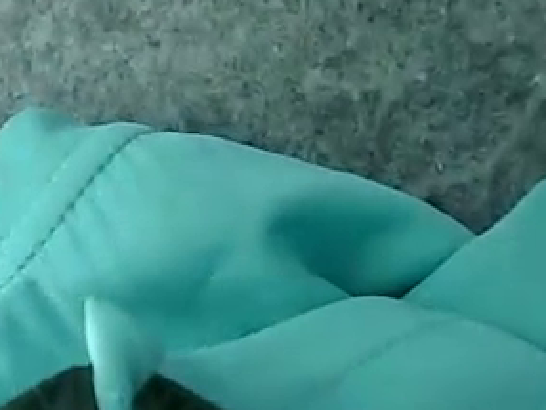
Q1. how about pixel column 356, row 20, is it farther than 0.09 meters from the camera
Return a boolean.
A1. true

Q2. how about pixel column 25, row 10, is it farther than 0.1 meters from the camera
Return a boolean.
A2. true

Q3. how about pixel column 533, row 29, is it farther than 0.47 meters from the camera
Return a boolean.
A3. false

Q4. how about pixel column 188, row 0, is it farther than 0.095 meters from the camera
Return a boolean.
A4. true

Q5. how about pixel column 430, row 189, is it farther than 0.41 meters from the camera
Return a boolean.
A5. false

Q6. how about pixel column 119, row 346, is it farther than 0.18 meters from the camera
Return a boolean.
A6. false

